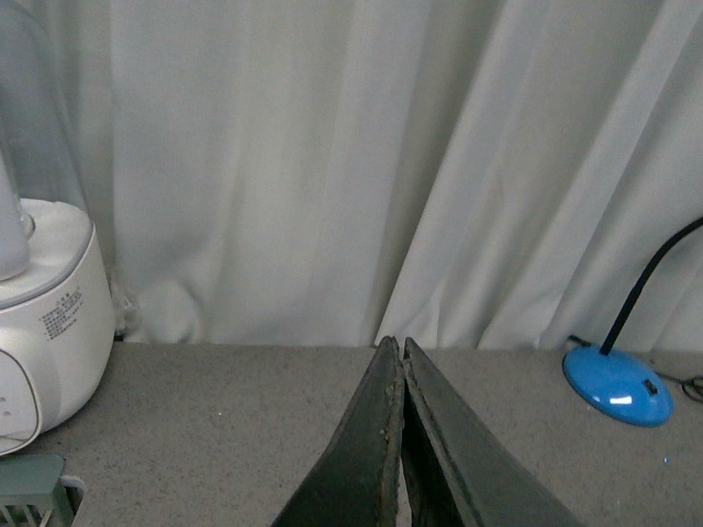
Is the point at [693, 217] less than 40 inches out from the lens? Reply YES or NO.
YES
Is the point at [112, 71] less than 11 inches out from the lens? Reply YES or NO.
NO
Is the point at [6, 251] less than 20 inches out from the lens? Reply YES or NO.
YES
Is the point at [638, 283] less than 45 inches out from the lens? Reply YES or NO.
YES
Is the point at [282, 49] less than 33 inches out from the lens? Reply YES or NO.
YES
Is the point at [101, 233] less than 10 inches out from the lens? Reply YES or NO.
NO
